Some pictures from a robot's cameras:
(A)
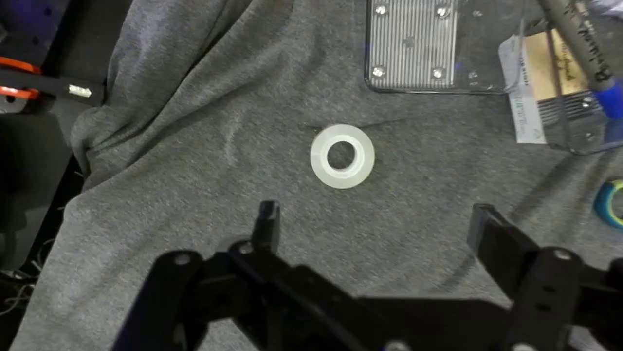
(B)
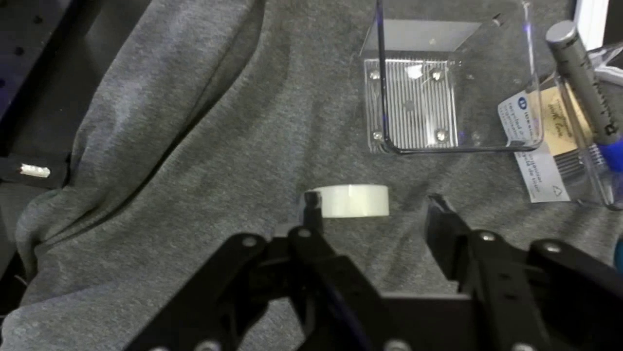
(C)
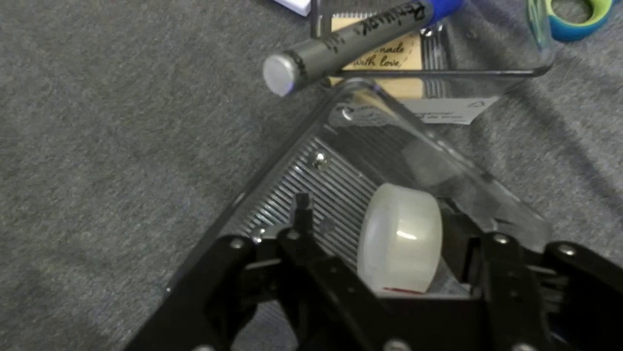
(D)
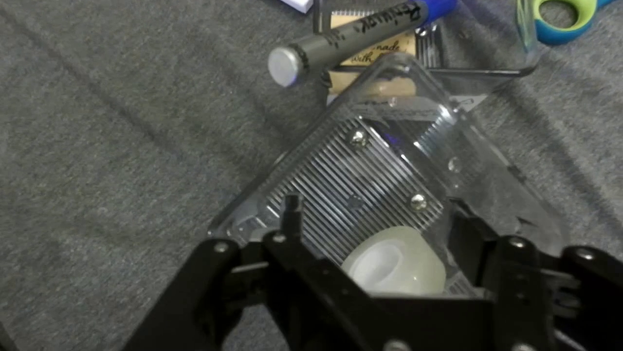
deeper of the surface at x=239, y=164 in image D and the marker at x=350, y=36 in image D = surface at x=239, y=164 in image D
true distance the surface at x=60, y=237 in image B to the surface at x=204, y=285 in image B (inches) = 7.8
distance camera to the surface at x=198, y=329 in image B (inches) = 3.2
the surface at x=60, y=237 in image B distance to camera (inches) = 9.4
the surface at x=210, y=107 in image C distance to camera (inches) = 8.8
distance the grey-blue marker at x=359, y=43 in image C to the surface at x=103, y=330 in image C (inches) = 7.6
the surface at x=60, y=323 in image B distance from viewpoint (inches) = 9.7
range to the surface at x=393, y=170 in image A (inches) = 12.6
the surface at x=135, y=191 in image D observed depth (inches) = 8.4
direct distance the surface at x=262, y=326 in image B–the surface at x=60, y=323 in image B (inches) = 5.4
